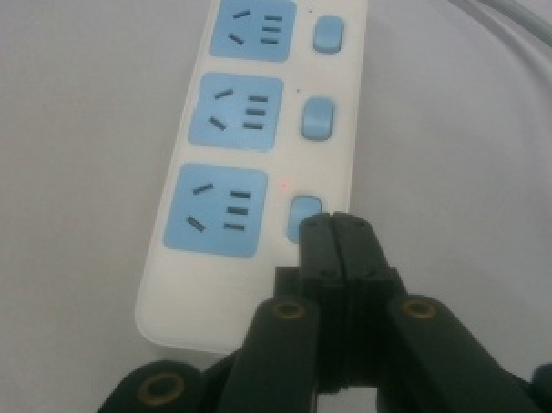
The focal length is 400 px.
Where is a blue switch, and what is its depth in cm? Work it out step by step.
Position in the image: (319, 106)
Edges: (302, 117), (331, 120)
Apparent size = sqrt((331 - 302)^2 + (120 - 117)^2) = 29 px
True size: about 1.1 cm
Distance = focal length * true size / apparent size = 400 * 1.1 / 29 = 15.2 cm
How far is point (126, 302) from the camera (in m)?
0.17
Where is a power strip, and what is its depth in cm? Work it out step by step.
Position in the image: (261, 168)
Edges: (175, 151), (348, 193)
Apparent size = sqrt((348 - 175)^2 + (193 - 151)^2) = 178 px
True size: about 6.9 cm
Distance = focal length * true size / apparent size = 400 * 6.9 / 178 = 15.5 cm
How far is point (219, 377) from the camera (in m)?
0.07
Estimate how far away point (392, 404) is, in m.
0.07
